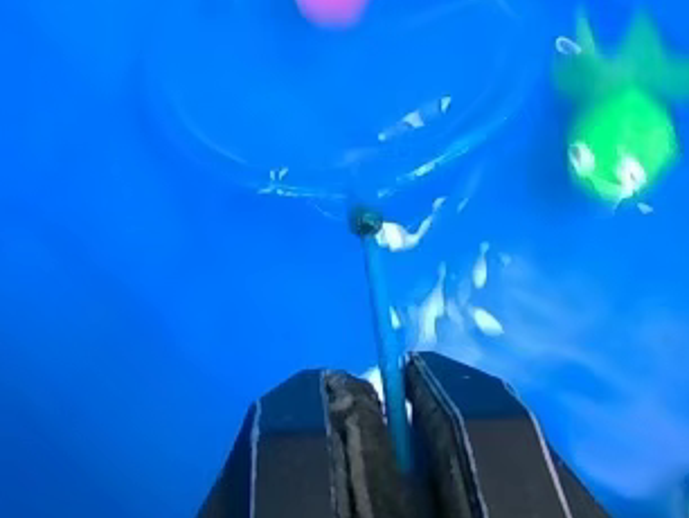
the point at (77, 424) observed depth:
14.7cm
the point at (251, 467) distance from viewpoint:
7.1cm
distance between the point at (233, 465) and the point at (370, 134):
10.0cm
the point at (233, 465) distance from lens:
7.2cm
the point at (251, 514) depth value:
6.6cm
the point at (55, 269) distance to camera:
15.6cm
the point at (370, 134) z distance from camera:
16.2cm
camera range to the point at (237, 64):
16.7cm
